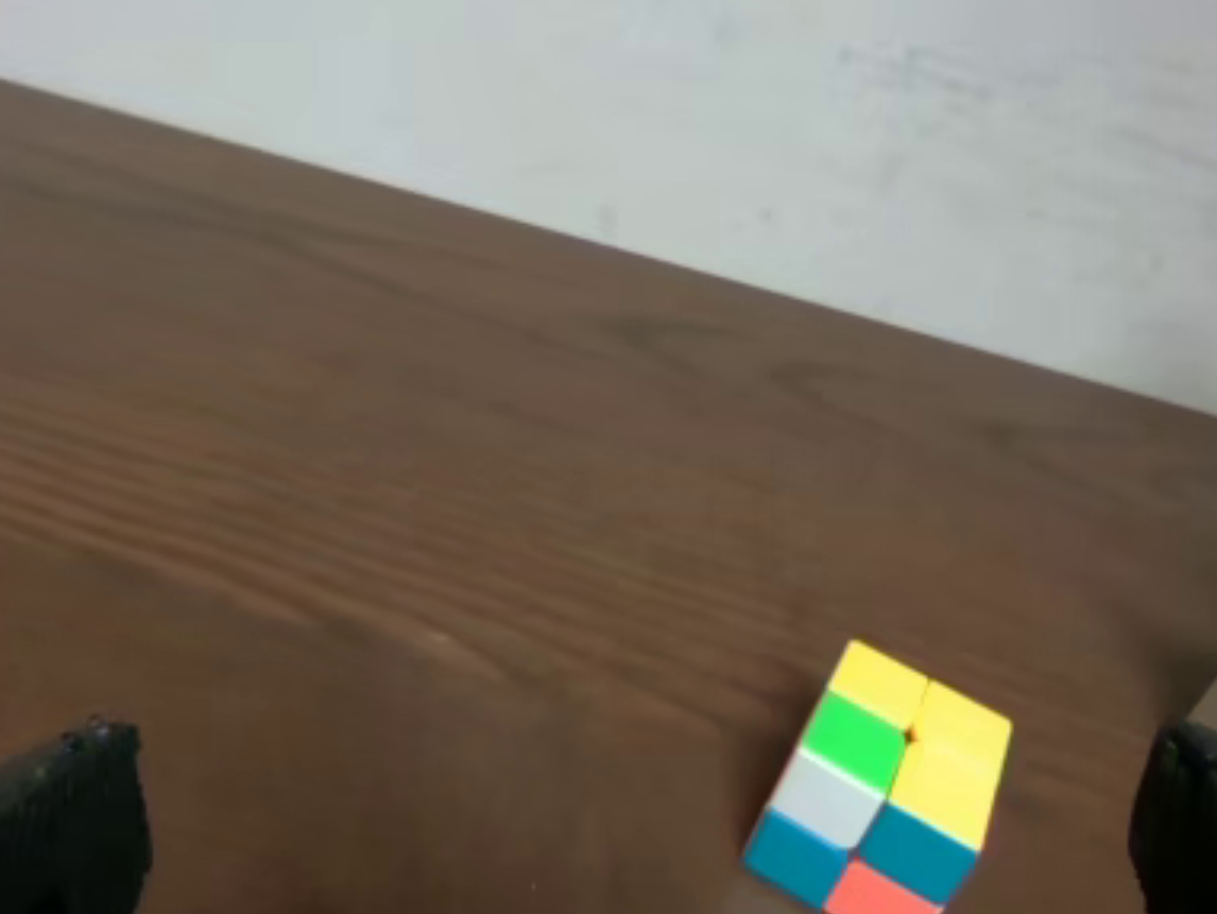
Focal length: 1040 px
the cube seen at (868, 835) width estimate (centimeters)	4.9
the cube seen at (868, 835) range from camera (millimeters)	260
